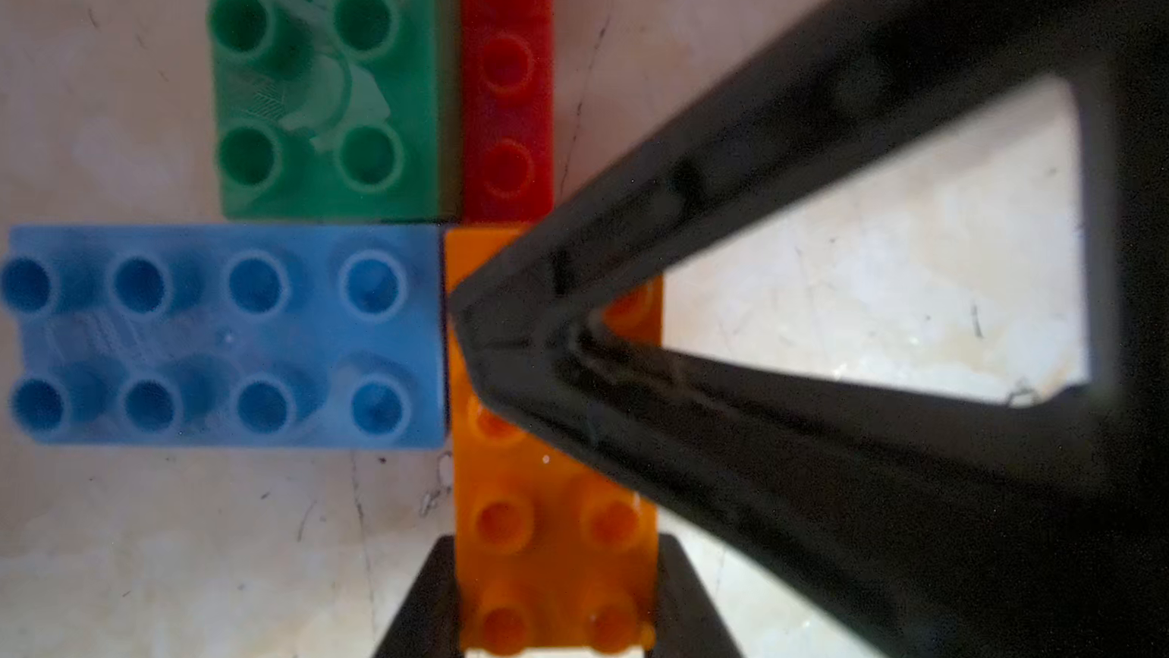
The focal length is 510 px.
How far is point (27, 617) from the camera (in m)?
0.121
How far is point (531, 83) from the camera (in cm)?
9.3
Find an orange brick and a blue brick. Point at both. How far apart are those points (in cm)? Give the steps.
Orange brick: at (557, 533), depth ≈ 7.8 cm
Blue brick: at (198, 333), depth ≈ 7.2 cm
Gap across the image ≈ 5.8 cm
Depth gap = 7.8 - 7.2 = 0.6 cm
Distance = sqrt(gap across the image^2 + depth gap^2) = sqrt(5.8^2 + 0.6^2) = 5.8 cm
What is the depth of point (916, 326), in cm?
11.1
